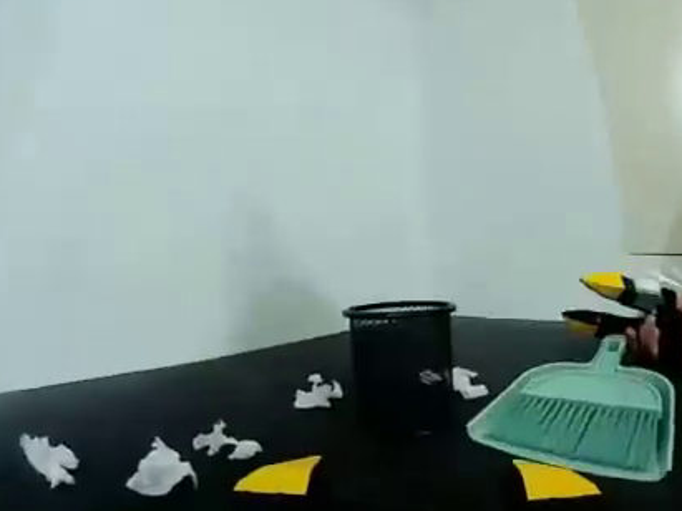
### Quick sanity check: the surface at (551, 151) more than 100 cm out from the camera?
No

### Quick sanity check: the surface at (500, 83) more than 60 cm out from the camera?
Yes

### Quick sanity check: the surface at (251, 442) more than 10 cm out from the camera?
Yes

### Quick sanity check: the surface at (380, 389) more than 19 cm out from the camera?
Yes

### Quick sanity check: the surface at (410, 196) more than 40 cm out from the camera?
Yes

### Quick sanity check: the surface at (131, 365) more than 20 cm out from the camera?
Yes

